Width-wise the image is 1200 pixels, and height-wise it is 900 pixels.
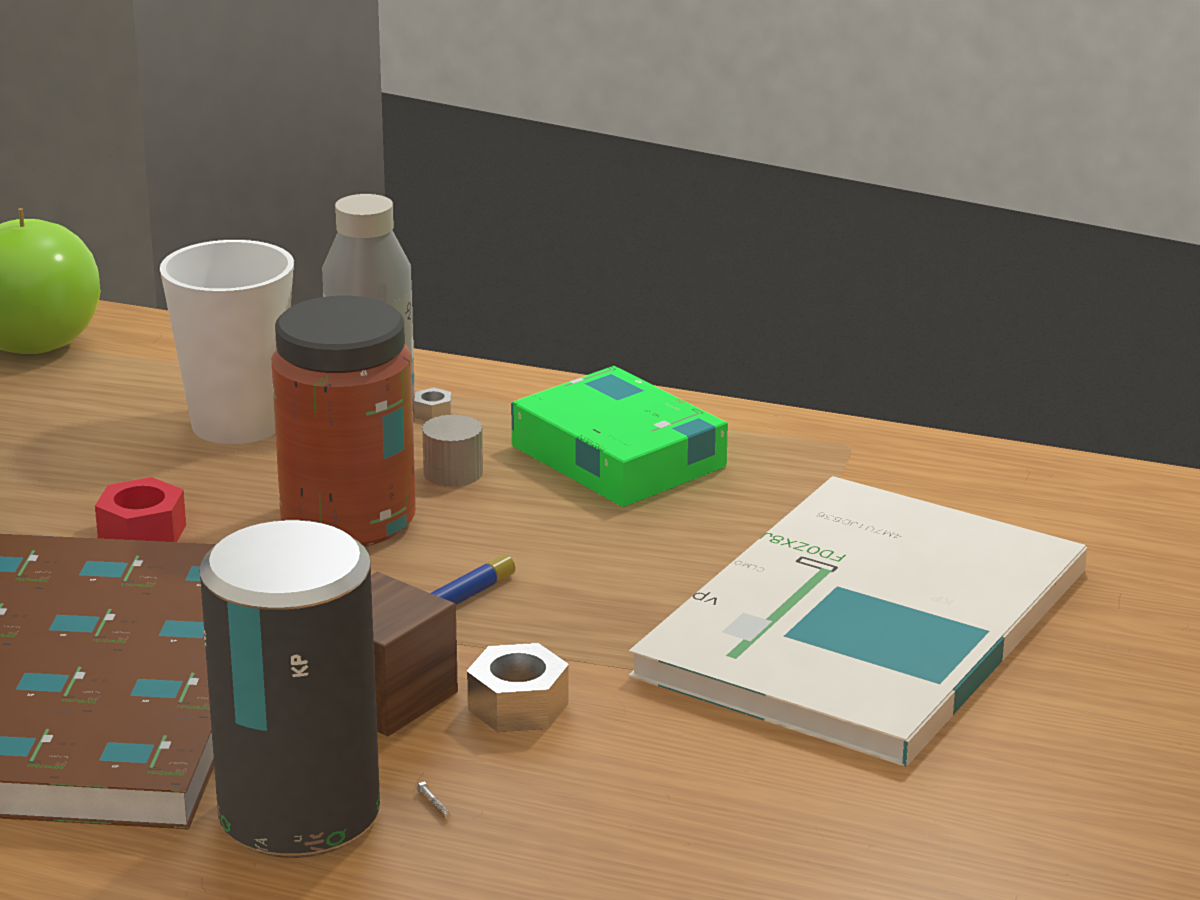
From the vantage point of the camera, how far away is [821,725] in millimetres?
1105

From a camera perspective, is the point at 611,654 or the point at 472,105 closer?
the point at 611,654

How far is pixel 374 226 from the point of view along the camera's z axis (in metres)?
1.34

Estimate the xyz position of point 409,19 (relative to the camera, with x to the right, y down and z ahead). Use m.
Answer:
(-0.330, -0.746, 4.448)

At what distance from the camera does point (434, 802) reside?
1055 mm

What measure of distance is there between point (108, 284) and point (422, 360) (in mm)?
1158

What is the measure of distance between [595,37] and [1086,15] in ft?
2.80

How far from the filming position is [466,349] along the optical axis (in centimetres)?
355.7

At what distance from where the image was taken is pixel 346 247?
1.34 m

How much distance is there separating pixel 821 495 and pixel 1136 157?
276.4cm

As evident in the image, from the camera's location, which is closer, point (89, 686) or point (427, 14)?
point (89, 686)

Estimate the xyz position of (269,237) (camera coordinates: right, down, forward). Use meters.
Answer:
(-0.354, -0.228, 2.750)

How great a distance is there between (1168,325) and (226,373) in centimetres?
252.2

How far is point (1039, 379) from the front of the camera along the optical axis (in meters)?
3.48

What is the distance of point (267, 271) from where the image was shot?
136.4 centimetres

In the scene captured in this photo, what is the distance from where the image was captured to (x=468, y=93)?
445.1 cm

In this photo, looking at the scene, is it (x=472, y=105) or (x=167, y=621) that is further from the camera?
(x=472, y=105)
